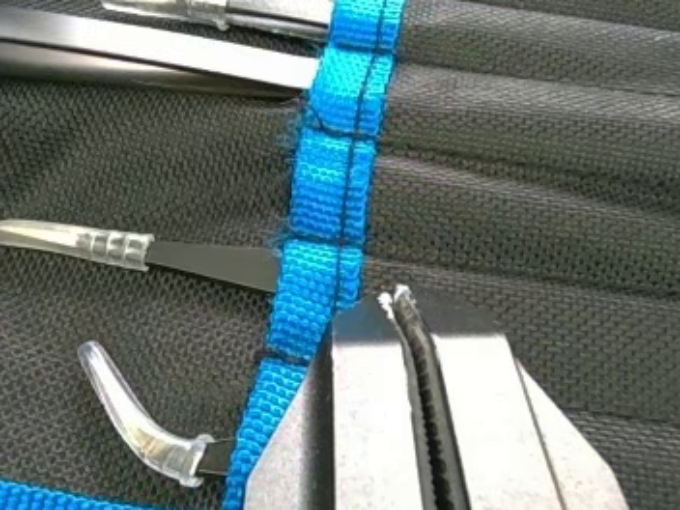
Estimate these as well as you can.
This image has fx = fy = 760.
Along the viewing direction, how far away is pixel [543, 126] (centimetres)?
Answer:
10.9 centimetres.
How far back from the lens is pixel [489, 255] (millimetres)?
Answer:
103 millimetres.
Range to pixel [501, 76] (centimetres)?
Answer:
11.7 centimetres.
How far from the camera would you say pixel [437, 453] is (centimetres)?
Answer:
6.4 centimetres.
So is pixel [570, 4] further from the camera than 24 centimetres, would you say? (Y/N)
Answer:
N.
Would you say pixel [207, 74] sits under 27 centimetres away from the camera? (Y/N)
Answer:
Y.
